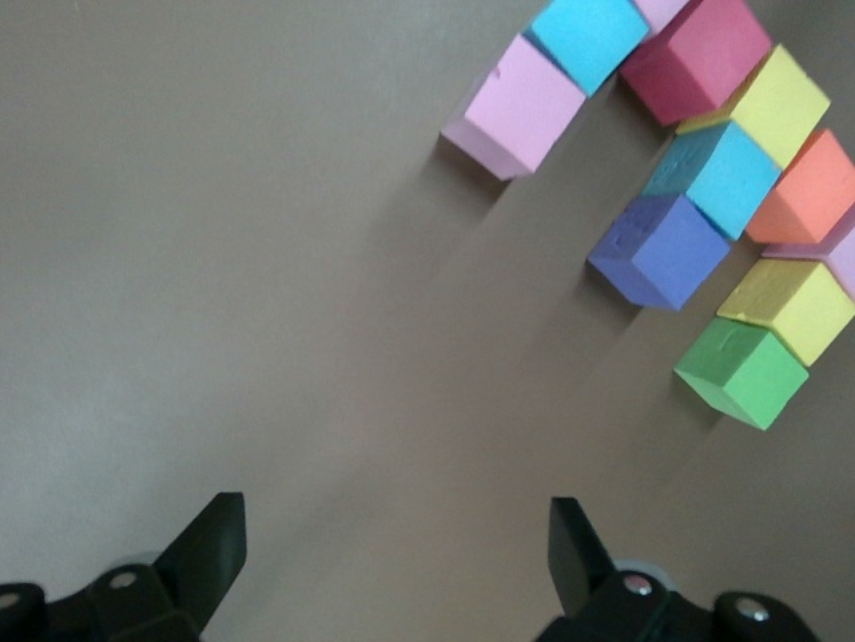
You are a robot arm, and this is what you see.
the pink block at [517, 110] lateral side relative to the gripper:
right
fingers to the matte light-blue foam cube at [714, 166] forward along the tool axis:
215 mm
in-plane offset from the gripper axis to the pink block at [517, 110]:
right: 64 mm, up: 184 mm
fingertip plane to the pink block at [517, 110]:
177 mm
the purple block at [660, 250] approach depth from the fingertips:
213 mm
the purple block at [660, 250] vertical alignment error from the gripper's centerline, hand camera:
up: 98 mm
